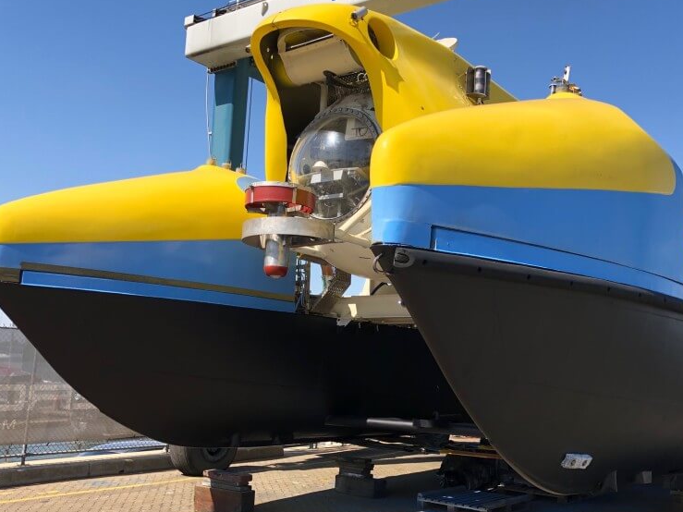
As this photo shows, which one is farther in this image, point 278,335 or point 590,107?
point 278,335

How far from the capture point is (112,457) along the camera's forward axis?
30.0 feet

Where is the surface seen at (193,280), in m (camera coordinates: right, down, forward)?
(-1.27, 0.21, 6.30)

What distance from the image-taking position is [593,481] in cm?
492

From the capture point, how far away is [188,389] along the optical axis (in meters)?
6.44

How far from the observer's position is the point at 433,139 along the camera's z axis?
159 inches

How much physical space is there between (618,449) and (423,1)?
244 inches

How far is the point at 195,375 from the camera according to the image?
21.0ft

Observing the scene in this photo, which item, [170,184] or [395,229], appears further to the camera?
[170,184]

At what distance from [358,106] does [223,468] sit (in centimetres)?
483

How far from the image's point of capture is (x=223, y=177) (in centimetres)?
689

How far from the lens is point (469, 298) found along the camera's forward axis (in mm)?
4125

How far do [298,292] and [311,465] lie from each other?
398 centimetres

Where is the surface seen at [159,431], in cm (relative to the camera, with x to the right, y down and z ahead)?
(-164, 158, 659)

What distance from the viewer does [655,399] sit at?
4804mm

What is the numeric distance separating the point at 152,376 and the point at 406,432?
237cm

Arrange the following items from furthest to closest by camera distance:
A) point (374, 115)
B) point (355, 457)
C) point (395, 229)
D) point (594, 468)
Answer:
point (355, 457)
point (374, 115)
point (594, 468)
point (395, 229)

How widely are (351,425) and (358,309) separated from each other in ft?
3.67

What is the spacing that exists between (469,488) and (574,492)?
281 centimetres

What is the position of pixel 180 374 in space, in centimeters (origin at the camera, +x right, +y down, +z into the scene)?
(-140, 104, 637)

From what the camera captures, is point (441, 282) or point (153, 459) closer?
point (441, 282)

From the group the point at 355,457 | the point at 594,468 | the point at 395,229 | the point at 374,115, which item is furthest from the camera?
the point at 355,457

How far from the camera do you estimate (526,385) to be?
4.33 metres
